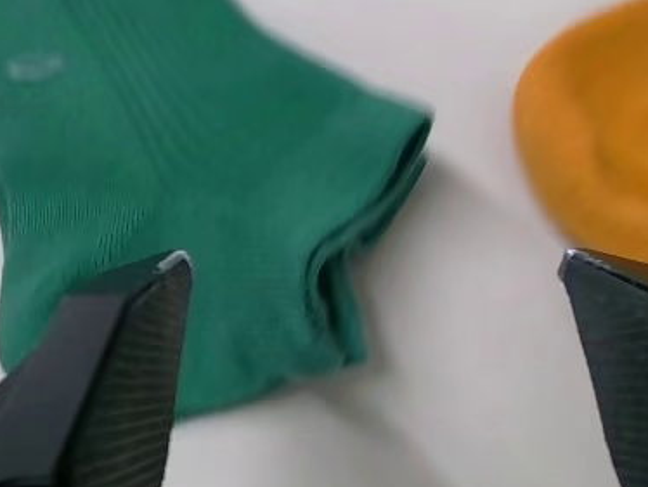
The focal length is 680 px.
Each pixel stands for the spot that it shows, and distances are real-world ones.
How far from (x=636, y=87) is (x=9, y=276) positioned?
0.497 feet

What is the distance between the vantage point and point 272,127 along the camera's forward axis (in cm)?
16.1

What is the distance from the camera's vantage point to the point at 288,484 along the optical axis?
135 mm

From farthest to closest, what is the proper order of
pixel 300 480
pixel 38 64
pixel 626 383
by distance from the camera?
pixel 38 64
pixel 300 480
pixel 626 383

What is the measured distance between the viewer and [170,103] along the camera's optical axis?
0.563 feet

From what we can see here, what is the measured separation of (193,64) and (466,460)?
11.6cm

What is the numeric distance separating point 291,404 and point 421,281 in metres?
0.04

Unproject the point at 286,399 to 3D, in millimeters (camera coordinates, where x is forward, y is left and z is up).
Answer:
(142, 8, -32)

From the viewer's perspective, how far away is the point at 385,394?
0.455 feet

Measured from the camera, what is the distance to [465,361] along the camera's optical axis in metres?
0.14

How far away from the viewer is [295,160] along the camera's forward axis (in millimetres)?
154

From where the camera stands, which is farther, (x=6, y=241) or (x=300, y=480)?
(x=6, y=241)

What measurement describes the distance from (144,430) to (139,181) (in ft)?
0.31

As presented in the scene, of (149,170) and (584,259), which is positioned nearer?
(584,259)

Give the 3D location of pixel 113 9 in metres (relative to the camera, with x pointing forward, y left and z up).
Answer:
(0.188, 0.060, 0.066)

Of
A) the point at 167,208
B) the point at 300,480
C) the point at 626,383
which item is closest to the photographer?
the point at 626,383

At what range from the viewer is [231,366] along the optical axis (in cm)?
14.0

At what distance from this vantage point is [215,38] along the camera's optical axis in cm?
17.7

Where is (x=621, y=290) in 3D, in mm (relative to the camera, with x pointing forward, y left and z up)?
(86, -38, -6)

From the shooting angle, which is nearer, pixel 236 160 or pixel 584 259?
pixel 584 259

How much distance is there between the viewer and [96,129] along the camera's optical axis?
17.2 cm

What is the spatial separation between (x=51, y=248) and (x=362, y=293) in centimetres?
7.4

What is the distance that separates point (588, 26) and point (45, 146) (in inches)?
5.42
